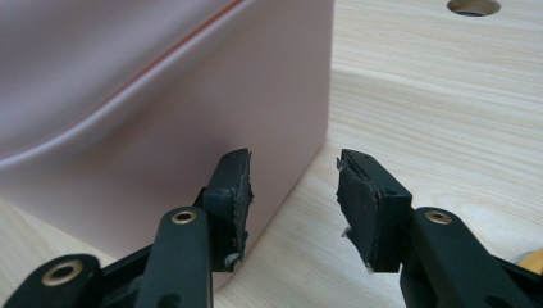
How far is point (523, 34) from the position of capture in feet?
0.85

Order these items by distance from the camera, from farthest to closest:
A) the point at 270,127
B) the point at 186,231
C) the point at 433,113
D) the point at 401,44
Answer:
the point at 401,44 → the point at 433,113 → the point at 270,127 → the point at 186,231

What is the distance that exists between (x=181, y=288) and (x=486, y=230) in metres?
0.17

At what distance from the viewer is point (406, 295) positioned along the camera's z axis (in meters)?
0.07

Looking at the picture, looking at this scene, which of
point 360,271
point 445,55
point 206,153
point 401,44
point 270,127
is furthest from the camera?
point 401,44

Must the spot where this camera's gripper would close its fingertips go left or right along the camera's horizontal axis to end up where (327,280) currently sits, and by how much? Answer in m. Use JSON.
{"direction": "right", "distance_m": 0.021}

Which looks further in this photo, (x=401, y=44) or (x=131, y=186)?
(x=401, y=44)

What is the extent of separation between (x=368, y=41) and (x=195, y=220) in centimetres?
28.3

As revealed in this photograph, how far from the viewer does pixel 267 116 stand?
0.358 feet

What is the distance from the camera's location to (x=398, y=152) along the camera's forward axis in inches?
7.65

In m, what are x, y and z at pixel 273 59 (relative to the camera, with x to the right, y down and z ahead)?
(0.001, -0.032, 0.096)

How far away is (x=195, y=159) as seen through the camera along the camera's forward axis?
0.08 meters

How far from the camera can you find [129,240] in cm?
7.5

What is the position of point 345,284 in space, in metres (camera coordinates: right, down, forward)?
(0.039, 0.068, 0.145)

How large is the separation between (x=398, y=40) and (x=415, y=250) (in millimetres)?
272

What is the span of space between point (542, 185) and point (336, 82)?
0.518 feet

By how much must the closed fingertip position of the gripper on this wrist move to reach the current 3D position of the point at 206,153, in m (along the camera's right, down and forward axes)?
(-0.028, -0.007, -0.028)

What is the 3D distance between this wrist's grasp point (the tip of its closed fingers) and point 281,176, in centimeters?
5.2

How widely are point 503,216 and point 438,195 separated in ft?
0.11

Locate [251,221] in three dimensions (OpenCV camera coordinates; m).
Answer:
(-0.010, 0.036, 0.147)

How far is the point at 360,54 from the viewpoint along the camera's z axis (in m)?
0.27

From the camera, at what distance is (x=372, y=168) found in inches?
3.43

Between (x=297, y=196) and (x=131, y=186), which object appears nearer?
(x=131, y=186)

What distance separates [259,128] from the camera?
108mm

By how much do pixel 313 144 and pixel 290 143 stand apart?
0.122 ft

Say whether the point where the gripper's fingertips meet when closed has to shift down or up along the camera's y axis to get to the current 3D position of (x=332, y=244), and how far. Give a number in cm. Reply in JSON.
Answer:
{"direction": "down", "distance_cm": 4.6}
